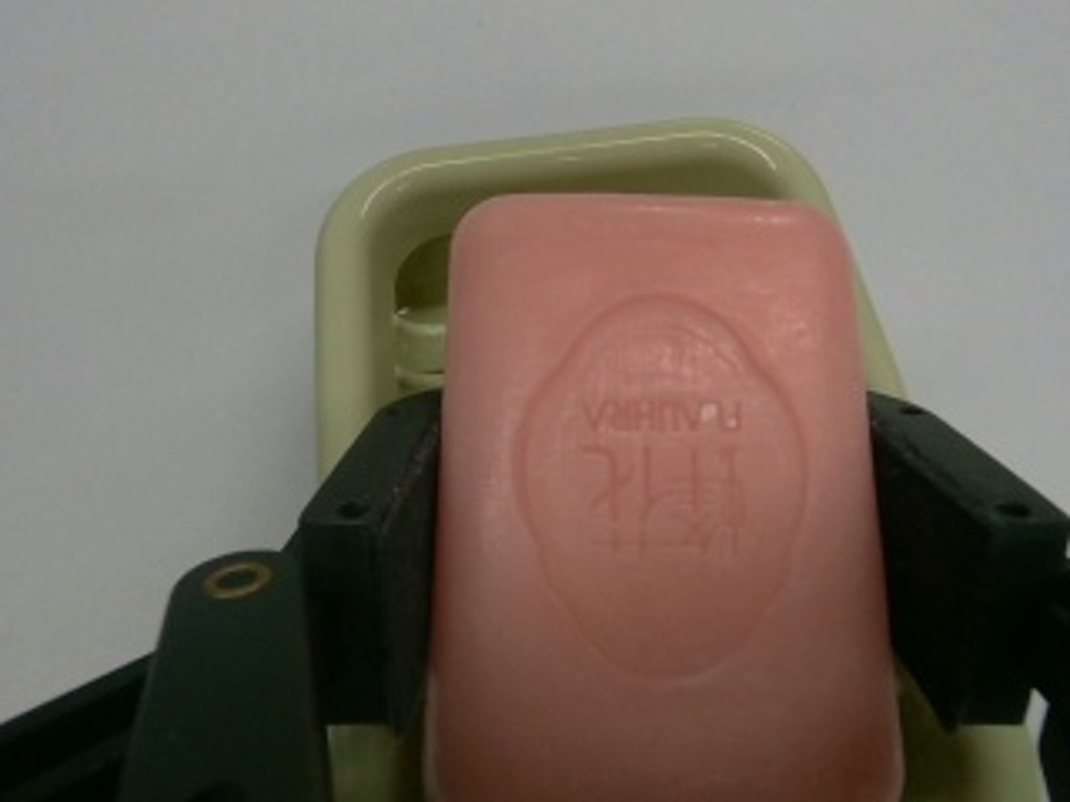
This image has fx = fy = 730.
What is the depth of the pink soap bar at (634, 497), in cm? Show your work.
Actual span ~ 4.7 cm
Endpoints: (443, 497), (871, 497)
Span in the image = 871 - 443 = 428 px
Distance = focal length * actual span / span in the image = 730 * 4.7 / 428 = 8.0 cm
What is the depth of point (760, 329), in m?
0.083
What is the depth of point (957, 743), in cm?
7.7
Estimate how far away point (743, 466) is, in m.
0.079
